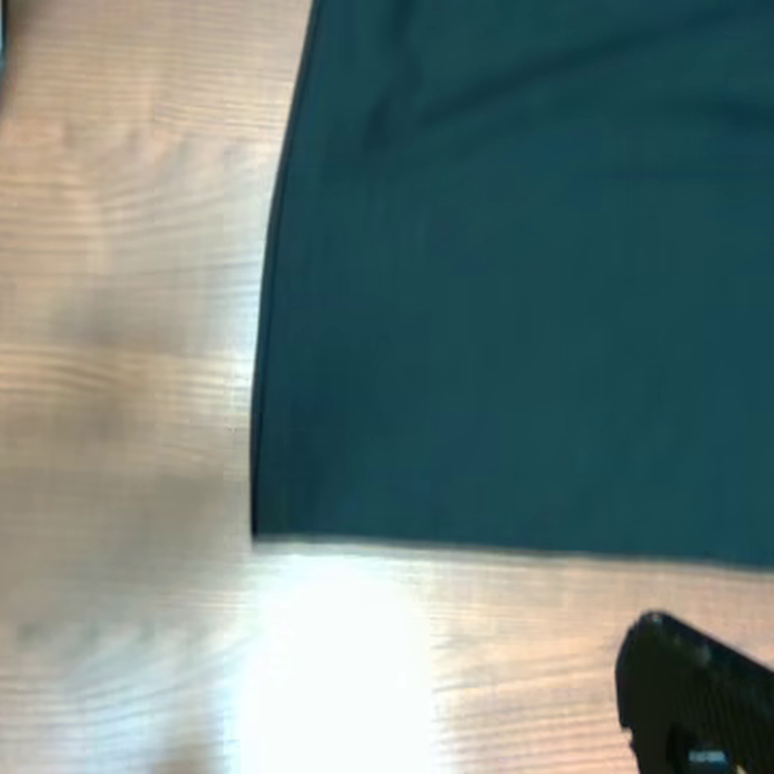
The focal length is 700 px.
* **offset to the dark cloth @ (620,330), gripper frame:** Right by 19 centimetres / down by 8 centimetres / forward by 32 centimetres.
